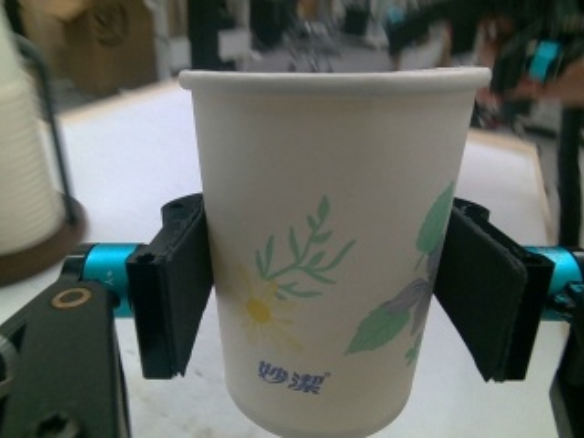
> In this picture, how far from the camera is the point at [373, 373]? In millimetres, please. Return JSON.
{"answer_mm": 89}
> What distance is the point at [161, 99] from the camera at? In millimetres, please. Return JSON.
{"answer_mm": 549}
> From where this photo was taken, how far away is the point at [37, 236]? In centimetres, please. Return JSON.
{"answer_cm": 25.8}
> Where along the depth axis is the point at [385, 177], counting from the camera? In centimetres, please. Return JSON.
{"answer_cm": 7.1}
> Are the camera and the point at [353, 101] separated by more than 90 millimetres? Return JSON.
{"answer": false}
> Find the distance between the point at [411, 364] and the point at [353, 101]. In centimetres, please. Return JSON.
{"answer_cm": 6.7}
